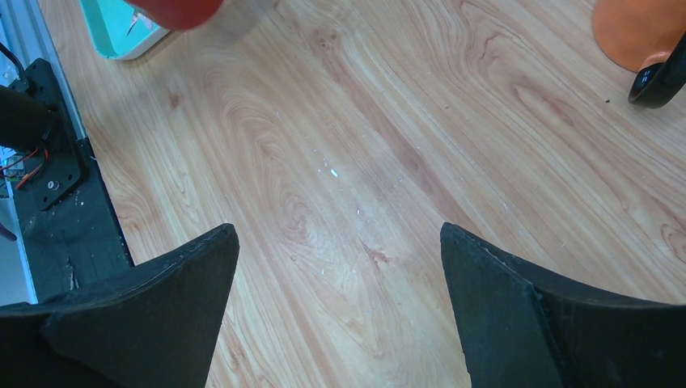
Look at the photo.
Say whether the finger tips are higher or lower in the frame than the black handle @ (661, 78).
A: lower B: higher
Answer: A
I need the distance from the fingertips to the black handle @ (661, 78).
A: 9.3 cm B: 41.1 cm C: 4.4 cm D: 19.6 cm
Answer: D
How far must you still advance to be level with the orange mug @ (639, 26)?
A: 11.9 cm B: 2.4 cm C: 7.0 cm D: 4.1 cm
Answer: A
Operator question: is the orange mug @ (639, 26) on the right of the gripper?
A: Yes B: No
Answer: A
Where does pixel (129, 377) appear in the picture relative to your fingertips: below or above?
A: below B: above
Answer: A
